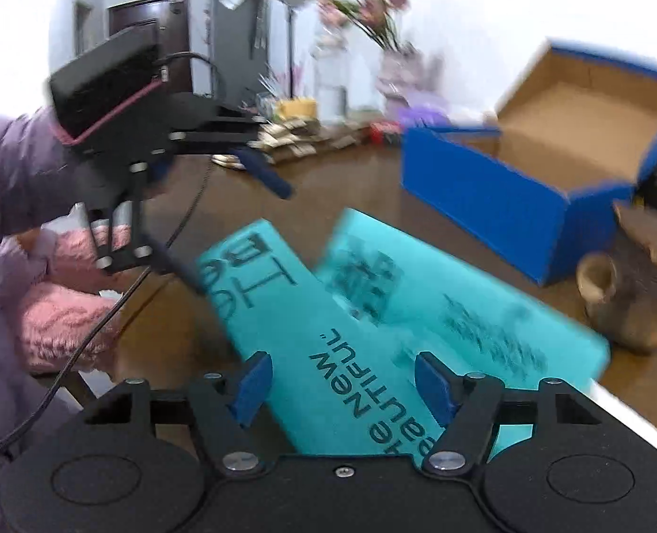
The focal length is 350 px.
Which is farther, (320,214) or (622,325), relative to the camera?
(320,214)

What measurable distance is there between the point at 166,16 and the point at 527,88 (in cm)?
466.2

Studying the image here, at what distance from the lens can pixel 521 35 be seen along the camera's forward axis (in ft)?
1.913

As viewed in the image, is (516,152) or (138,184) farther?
(516,152)

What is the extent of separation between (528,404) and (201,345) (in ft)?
0.806

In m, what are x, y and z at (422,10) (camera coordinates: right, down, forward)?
(0.279, -0.797, 0.850)

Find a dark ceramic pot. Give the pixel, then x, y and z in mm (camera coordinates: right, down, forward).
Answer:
(632, 288), at (264, 17, 221)

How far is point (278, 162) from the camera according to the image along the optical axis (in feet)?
2.065

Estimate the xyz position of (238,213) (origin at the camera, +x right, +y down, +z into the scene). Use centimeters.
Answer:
(-12.4, -7.4, 47.2)

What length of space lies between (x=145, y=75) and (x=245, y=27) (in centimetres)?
318.3

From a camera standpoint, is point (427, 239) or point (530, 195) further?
point (427, 239)

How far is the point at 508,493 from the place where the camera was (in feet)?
0.135

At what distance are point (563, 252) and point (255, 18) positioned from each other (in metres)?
3.284

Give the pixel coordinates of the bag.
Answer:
(376, 321)

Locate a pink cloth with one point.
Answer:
[59, 302]

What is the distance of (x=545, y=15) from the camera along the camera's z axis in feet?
1.628

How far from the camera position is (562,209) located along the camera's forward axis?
0.945 ft

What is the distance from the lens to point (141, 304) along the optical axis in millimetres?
306

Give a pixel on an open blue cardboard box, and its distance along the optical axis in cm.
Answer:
(552, 161), 46.1 cm

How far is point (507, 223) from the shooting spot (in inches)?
14.28

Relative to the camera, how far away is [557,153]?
17.61 inches
